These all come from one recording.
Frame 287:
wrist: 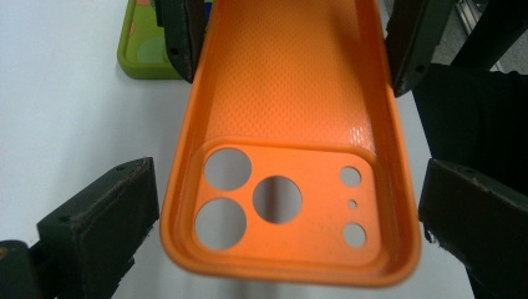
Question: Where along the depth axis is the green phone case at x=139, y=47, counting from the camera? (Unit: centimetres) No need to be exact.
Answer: 20 cm

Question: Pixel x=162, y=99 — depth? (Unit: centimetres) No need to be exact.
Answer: 20 cm

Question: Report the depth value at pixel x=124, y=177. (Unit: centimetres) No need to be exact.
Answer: 7 cm

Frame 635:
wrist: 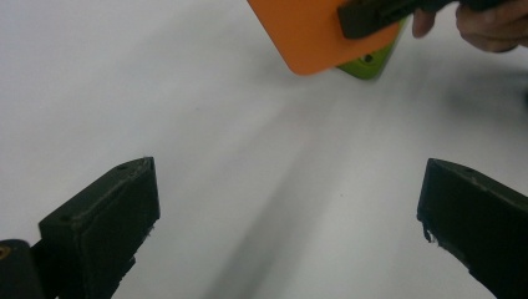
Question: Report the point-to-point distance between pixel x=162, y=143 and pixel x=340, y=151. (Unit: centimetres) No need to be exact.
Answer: 13 cm

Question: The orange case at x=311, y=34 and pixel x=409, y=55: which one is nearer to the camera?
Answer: the orange case at x=311, y=34

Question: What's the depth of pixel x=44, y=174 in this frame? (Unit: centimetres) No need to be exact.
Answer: 17 cm

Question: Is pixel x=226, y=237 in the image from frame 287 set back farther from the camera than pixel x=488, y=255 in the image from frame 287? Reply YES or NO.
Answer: YES

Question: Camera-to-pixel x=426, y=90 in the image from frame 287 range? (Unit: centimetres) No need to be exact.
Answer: 32 cm

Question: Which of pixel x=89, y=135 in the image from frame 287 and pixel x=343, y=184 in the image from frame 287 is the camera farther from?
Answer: pixel x=89, y=135 in the image from frame 287

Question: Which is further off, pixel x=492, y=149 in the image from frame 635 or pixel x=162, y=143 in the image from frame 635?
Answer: pixel x=492, y=149 in the image from frame 635

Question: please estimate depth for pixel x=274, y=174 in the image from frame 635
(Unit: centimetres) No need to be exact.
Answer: 19 cm

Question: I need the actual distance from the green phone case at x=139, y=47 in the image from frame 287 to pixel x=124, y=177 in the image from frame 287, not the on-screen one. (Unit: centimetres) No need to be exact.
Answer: 17 cm

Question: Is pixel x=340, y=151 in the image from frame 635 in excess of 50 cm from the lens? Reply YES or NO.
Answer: NO

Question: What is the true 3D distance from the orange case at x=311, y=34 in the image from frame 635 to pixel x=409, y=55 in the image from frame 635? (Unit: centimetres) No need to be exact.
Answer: 16 cm

